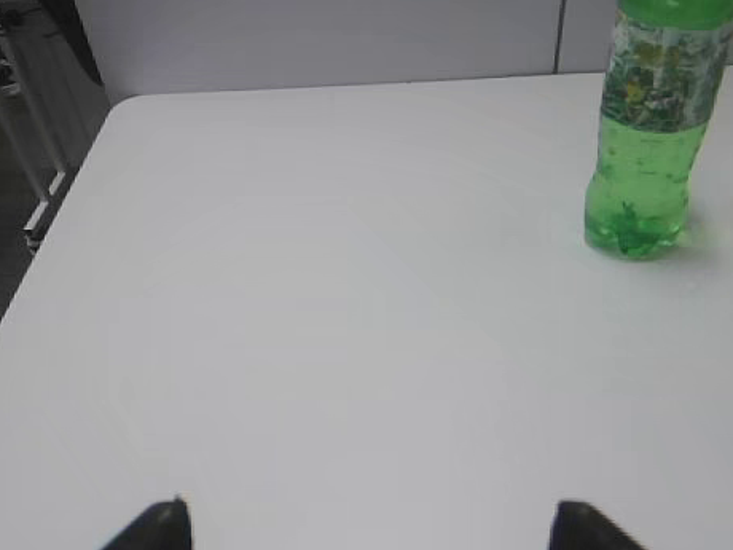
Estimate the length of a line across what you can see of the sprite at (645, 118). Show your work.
Physical span ≈ 5.4 cm
Endpoints: (599, 111), (706, 128)
Apparent span = √((706 − 599)² + (128 − 111)²) = 108 px
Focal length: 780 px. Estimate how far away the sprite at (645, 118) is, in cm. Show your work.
Depth = focal length × physical span / apparent span = 780 × 5.4 / 108 = 39.0 cm
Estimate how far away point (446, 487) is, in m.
0.36
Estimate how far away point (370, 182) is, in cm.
53.3
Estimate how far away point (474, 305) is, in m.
0.45
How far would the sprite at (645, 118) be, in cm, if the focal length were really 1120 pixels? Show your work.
Depth = focal length × physical span / apparent span = 1120 × 5.4 / 108 = 56.0 cm
